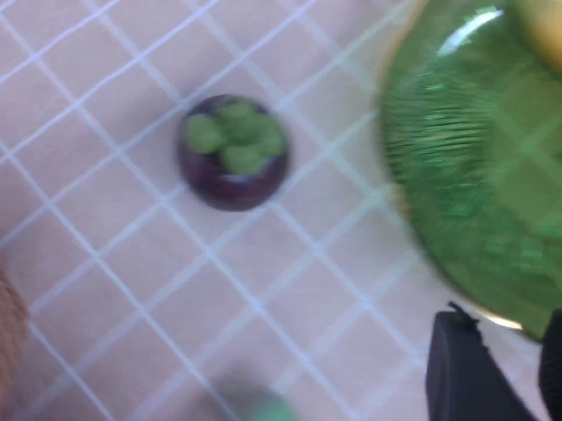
> What's the front-to-back distance from the point at [315, 376] to the point at [226, 57], relative to the camera? Round it. Say it as you would aloud.
Five centimetres.
> For this image, determine the depth of the point at [133, 204]. Round it. Say it as you would aloud.
Thirty-one centimetres.
> Roughly how far is the point at [315, 376] from the point at [142, 50] in the actual scene? Round it. Say it as you would aloud.
Twenty-two centimetres.
